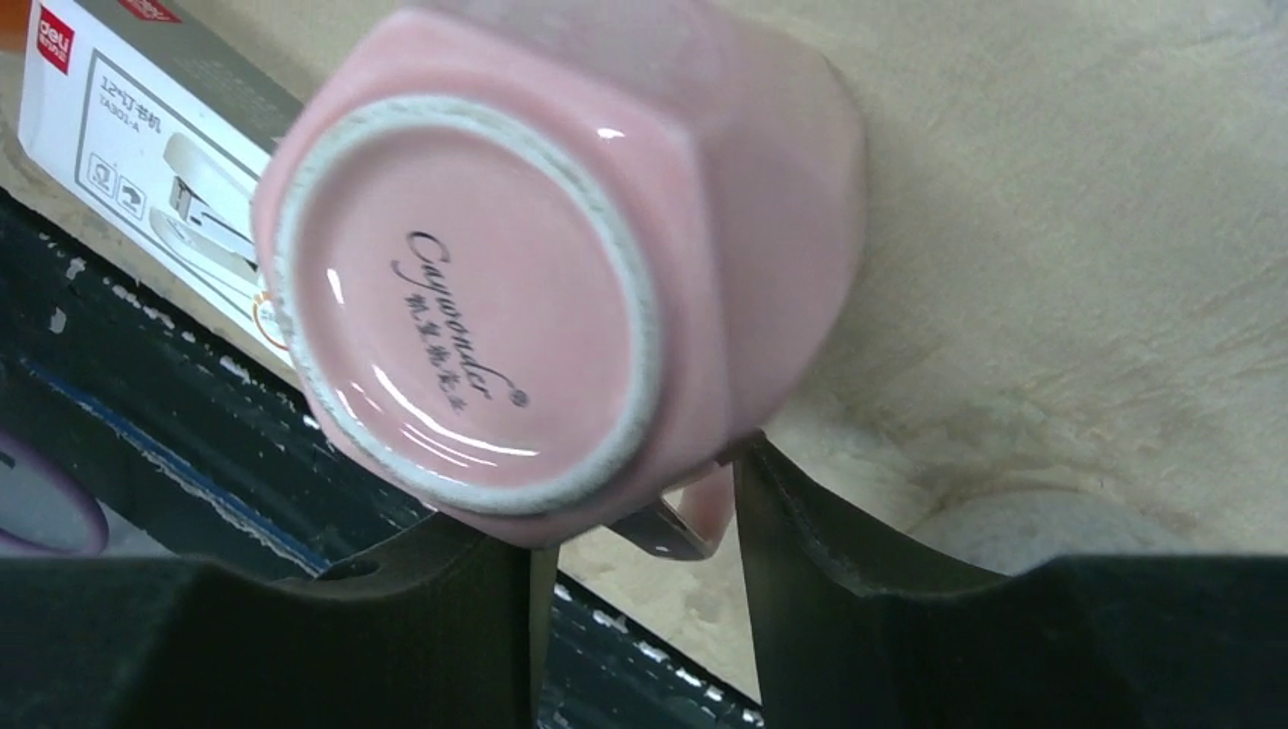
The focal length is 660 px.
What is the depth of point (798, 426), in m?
0.18
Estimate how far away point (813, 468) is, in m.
0.19
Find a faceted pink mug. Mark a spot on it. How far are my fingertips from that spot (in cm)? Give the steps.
Where the fingertips would meet: pixel (649, 442), depth: about 15.0 cm
Faceted pink mug: pixel (561, 190), depth: about 6.3 cm
Ahead = object depth - fingertip depth = 6.3 - 15.0 = -8.7 cm
Right of the fingertips: about -0.7 cm
Down from the fingertips: about -3.3 cm
Total distance = sqrt(ahead^2 + right^2 + down^2) = sqrt((-8.7)^2 + (-0.7)^2 + (-3.3)^2) = 9.3 cm
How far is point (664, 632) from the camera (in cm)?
22.9
